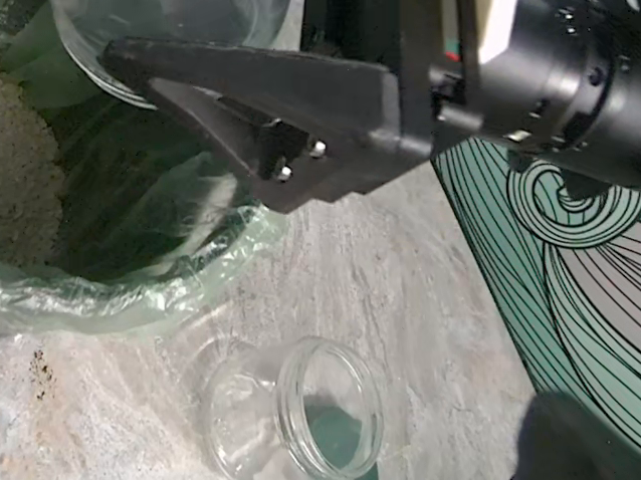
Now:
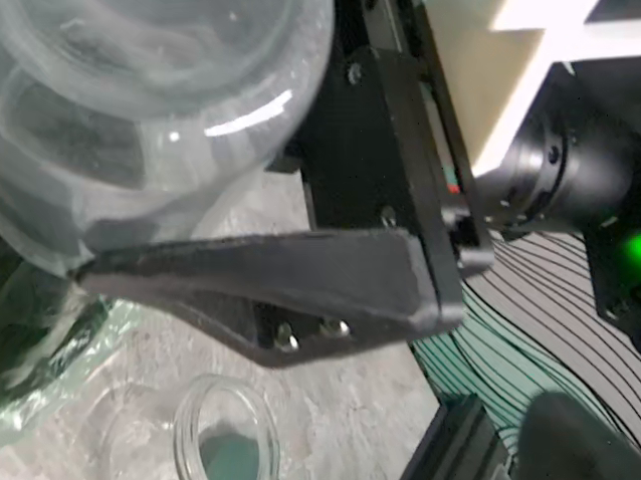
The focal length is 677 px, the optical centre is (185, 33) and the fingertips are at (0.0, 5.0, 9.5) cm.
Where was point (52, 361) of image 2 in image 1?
[193, 257]
